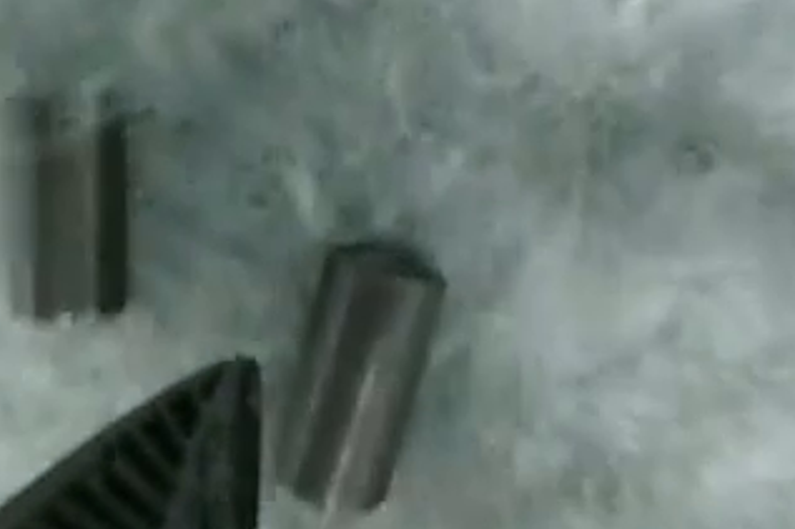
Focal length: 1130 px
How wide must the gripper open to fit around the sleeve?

About 1.8 cm.

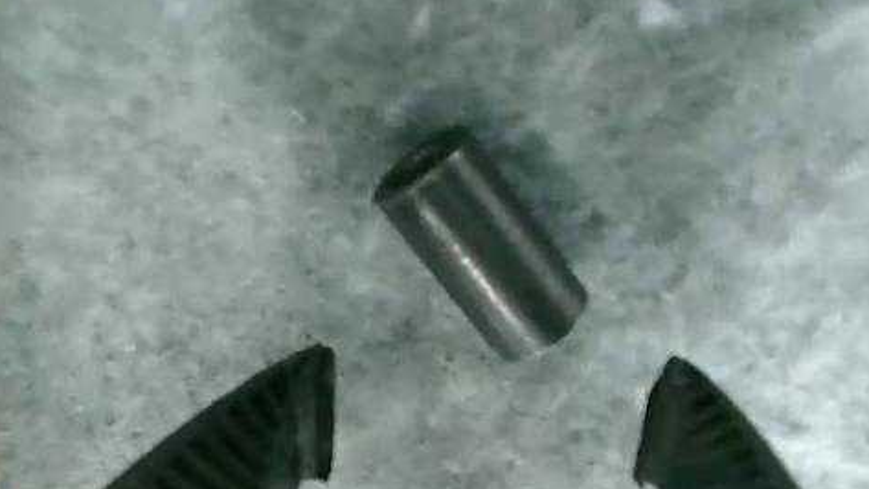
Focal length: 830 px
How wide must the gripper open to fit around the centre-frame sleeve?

About 1.9 cm.

